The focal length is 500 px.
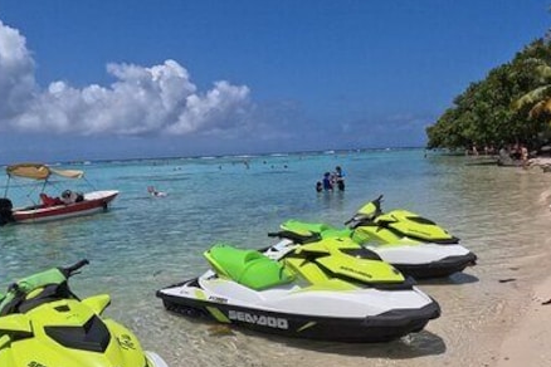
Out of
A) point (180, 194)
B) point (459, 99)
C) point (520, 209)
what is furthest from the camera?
point (459, 99)

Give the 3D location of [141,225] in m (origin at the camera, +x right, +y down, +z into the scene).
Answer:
(-4.96, 1.52, 18.80)

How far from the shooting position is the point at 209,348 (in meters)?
6.34

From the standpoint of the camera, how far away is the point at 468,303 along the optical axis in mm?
7584

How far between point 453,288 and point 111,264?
7.65 meters

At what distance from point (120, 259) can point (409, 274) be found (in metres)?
7.34

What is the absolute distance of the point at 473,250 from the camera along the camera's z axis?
1104 cm

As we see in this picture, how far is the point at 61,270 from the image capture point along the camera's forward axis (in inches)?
191

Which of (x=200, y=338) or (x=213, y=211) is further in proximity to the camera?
(x=213, y=211)

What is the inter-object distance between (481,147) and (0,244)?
57071mm

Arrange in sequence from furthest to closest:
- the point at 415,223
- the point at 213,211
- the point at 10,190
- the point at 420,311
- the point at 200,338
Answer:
1. the point at 10,190
2. the point at 213,211
3. the point at 415,223
4. the point at 200,338
5. the point at 420,311

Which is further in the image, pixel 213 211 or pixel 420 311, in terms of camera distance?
pixel 213 211

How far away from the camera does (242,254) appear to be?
22.4 feet

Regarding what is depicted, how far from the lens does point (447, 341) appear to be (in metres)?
6.20

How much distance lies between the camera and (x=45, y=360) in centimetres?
350

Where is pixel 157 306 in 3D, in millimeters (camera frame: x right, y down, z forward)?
(-1877, 1942, 8188)

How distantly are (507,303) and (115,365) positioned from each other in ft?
19.7

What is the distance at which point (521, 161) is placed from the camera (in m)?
39.8

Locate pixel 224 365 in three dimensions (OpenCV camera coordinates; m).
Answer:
(-0.58, 2.05, 5.86)

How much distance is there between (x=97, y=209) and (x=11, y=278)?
43.9 ft

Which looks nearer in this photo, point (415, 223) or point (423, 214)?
point (415, 223)

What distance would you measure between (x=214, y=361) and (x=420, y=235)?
404 centimetres

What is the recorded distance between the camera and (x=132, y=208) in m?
26.2
